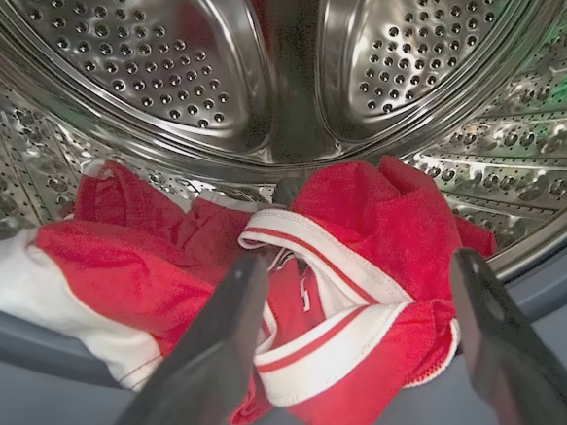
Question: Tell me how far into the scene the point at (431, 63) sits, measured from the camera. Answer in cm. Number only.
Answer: 35.7

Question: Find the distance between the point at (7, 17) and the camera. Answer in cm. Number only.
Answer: 31.4

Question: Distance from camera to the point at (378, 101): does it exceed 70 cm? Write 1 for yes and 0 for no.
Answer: 0

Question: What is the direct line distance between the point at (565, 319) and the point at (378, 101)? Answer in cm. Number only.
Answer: 25.2

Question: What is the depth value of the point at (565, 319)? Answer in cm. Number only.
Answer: 17.3

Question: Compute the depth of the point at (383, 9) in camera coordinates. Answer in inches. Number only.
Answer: 13.5

